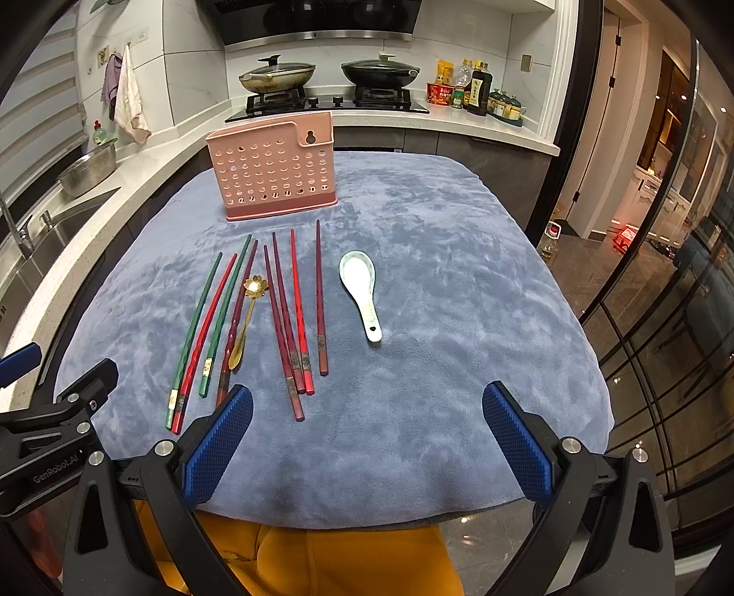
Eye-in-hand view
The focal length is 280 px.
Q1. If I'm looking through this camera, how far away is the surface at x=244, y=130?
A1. 30.0 cm

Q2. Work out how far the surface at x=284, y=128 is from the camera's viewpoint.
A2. 31.3 cm

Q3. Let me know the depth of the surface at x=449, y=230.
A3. 38.1 cm

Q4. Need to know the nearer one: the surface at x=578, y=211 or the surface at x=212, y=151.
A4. The surface at x=212, y=151

